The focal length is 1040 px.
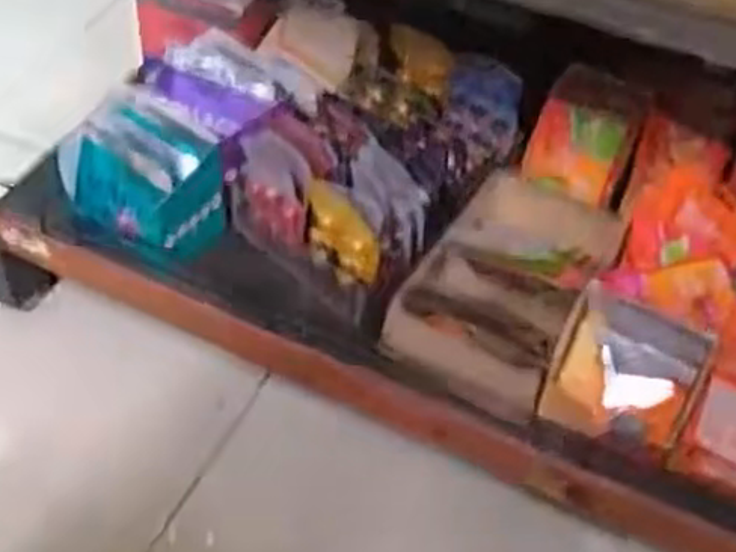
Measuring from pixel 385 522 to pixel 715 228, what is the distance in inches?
15.07

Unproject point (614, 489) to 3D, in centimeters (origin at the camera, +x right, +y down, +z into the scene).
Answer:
(19.1, 16.5, 82.1)

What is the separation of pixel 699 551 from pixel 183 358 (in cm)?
50.7

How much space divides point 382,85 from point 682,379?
1.281 ft

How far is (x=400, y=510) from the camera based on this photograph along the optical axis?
943 millimetres

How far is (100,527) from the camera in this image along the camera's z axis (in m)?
0.932

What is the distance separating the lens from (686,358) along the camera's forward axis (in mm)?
820

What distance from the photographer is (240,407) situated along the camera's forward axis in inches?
38.82

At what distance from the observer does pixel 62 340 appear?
1062 millimetres

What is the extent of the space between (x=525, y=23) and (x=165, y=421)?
55.7cm

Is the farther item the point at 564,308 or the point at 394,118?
the point at 394,118

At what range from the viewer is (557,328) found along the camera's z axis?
0.833 metres

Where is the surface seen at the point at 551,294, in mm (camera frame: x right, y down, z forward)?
(147, 15, 839)

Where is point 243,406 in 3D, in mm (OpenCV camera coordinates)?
(-117, 122, 987)

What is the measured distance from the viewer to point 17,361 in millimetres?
1048

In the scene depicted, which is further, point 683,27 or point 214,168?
point 214,168

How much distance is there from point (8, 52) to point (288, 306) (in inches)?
28.24

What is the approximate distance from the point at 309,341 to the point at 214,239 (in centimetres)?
14.7

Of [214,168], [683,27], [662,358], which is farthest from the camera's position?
[214,168]

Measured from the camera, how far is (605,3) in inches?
25.78

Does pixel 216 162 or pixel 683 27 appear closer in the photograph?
pixel 683 27

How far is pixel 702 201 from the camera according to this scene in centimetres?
82.2

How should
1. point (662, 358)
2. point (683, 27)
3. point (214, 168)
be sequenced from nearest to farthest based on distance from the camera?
point (683, 27), point (662, 358), point (214, 168)
